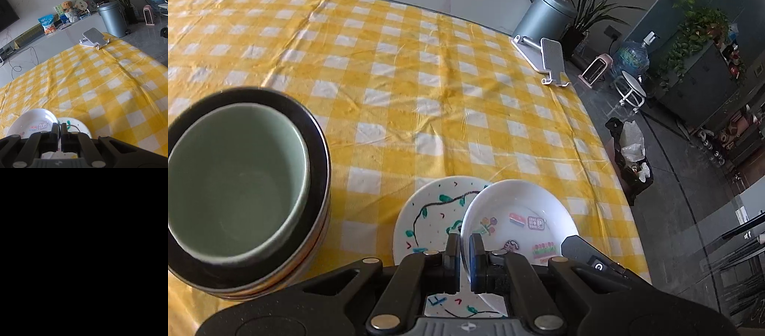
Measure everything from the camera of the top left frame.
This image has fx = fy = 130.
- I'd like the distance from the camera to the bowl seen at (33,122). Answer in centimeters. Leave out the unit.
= 16.5
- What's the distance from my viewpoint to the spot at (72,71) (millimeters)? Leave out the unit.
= 413
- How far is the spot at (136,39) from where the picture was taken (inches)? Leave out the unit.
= 48.9
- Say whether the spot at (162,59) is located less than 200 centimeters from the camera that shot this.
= Yes.
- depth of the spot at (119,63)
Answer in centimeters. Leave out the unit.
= 34.9
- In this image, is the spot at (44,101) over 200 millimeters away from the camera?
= Yes.
